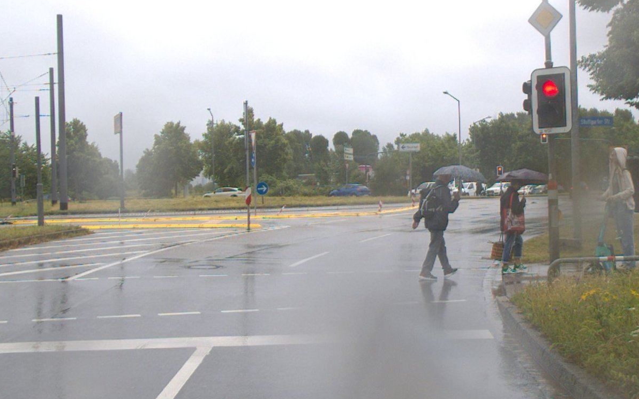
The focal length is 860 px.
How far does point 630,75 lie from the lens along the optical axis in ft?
71.1

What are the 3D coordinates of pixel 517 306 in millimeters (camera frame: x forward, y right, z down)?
(9675, 2231, 1158)

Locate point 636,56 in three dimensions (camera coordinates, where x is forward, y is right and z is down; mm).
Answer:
(20657, 7721, -3335)

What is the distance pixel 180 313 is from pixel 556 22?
747 cm

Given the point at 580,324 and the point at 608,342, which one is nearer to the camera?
the point at 608,342

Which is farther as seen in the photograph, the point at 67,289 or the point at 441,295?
the point at 441,295

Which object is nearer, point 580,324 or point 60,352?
point 580,324

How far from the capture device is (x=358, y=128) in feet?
168

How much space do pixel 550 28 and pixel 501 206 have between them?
2.97m

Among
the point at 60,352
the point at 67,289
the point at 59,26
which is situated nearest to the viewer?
the point at 60,352

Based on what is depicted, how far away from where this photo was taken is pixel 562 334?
7.30 metres

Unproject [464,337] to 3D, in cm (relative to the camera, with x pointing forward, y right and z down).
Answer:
(876, 148, 135)

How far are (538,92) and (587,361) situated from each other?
7604 mm

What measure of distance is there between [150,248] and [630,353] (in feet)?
48.8

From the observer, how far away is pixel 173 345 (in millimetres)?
8241

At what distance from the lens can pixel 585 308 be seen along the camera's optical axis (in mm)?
7210

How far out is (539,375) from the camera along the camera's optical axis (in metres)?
8.47

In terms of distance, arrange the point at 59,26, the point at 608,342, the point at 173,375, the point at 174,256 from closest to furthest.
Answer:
the point at 608,342 < the point at 173,375 < the point at 174,256 < the point at 59,26

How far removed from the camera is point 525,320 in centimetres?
880

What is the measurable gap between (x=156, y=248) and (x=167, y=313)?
952cm

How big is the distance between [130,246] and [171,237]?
2951 mm

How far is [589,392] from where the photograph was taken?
600 cm

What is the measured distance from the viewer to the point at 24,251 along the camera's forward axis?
19.0m
